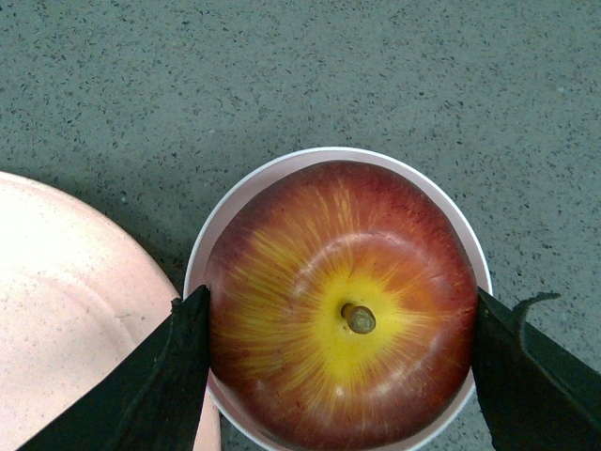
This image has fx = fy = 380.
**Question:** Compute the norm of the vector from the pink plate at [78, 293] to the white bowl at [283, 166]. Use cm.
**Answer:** 10.6 centimeters

